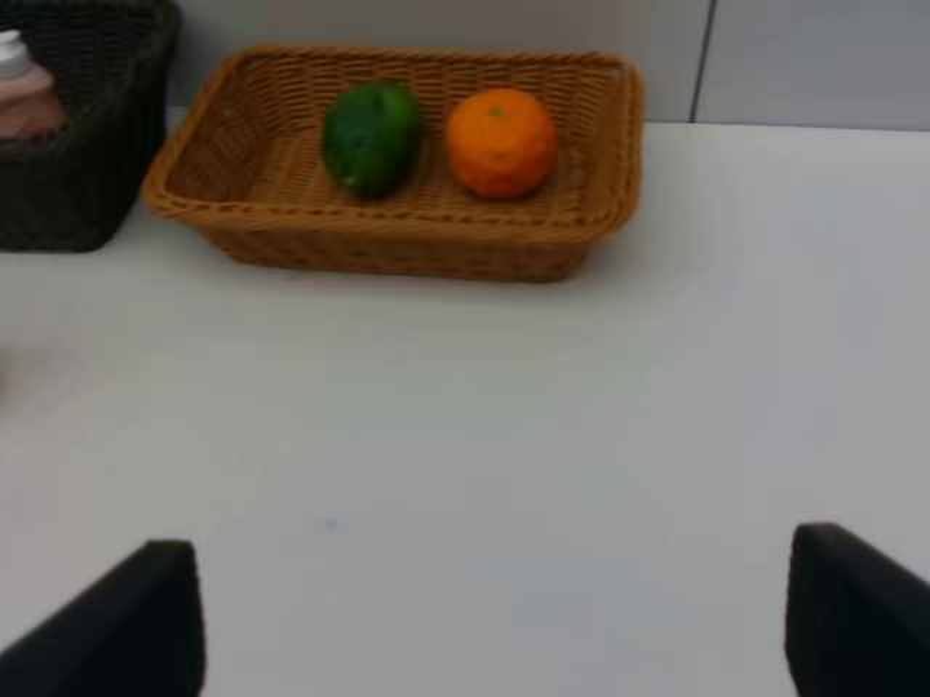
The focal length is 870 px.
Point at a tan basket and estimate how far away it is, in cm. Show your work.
Position in the image: (409, 240)
Opposite edges: (158, 155), (640, 169)
Size in the image = sqrt((640 - 158)**2 + (169 - 155)**2) = 482 px
Physical size ~ 29.9 cm
Distance = focal length * physical size / size in the image = 870 * 29.9 / 482 = 54.0 cm
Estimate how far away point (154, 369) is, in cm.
52.5
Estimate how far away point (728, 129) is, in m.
0.666
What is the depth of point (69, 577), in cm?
43.1
